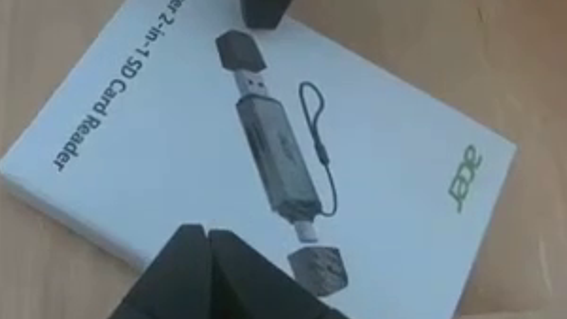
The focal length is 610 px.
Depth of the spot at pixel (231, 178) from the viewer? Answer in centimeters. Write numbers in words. seventeen centimetres
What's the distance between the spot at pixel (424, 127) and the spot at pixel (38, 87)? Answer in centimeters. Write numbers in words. eleven centimetres
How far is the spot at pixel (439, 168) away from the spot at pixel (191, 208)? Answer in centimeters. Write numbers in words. seven centimetres
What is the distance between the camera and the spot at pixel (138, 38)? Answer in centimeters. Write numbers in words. eighteen centimetres
